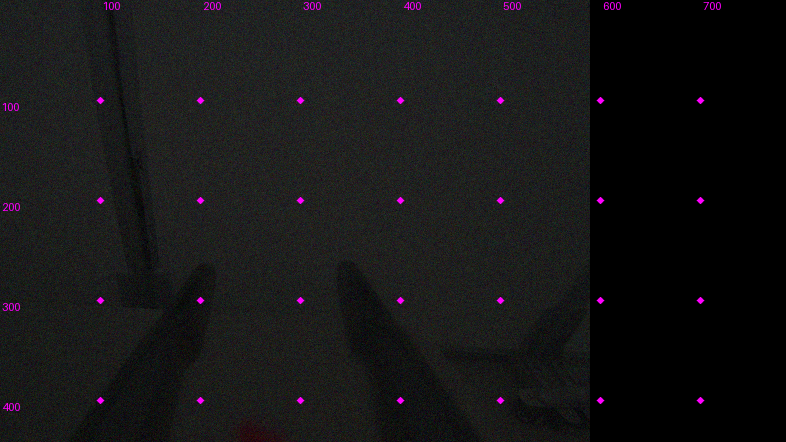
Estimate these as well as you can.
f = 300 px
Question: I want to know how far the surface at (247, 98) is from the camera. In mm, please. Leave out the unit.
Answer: 442

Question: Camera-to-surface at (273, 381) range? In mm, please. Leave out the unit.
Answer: 308

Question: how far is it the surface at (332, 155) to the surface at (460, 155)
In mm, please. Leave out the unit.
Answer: 191

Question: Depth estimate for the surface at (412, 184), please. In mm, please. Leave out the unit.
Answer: 496

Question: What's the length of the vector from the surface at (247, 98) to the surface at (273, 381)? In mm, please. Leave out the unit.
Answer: 371

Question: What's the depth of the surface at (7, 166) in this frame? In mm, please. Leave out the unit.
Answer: 450

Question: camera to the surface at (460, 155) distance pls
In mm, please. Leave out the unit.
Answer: 481

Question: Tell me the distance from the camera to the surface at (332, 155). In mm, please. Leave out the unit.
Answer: 476

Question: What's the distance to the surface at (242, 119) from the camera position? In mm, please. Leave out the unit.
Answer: 457

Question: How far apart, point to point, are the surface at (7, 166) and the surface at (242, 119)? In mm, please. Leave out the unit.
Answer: 383

